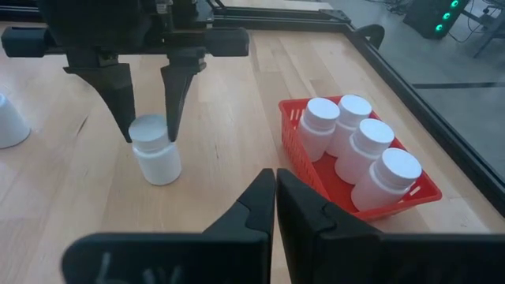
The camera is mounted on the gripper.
Sliding the white cap near (355, 106) straight sideways in the image until it meets the bottle near (155, 151), which direction would it travel: left or right?
left
Which side edge of the image is the bottle near (155, 151) close to, right or left?
left
Scanning the photo from top to bottom, do you reach the bottle near (155, 151) before the white cap near (355, 106)?
no
In normalised coordinates running from -1 at the right edge to +1 at the left edge, is the white cap near (355, 106)'s horizontal coordinate negative or positive?
negative
